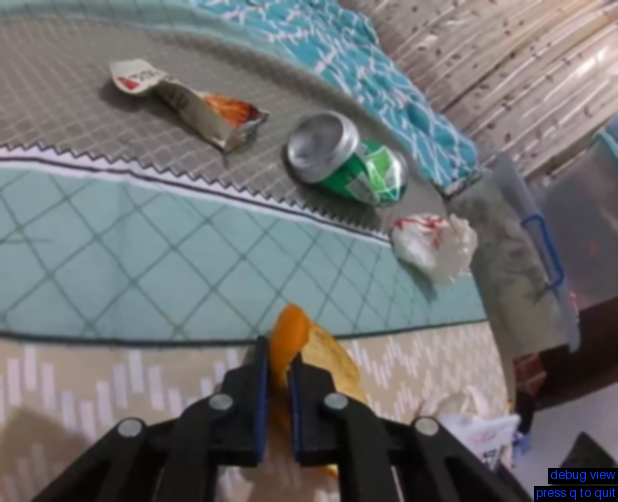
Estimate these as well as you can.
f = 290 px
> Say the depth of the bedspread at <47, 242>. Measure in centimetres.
8.2 centimeters
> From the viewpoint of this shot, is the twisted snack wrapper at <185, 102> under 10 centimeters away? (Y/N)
N
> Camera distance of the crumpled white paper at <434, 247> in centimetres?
25.8 centimeters
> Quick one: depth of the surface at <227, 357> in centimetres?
11.4 centimeters
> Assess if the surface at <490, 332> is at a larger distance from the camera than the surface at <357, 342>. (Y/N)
Y
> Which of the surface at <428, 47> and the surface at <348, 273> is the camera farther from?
The surface at <428, 47>
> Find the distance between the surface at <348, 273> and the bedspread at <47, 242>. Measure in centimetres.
17.9 centimeters
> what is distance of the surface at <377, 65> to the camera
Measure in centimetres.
88.4 centimeters
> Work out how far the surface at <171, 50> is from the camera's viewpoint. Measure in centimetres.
21.3 centimeters
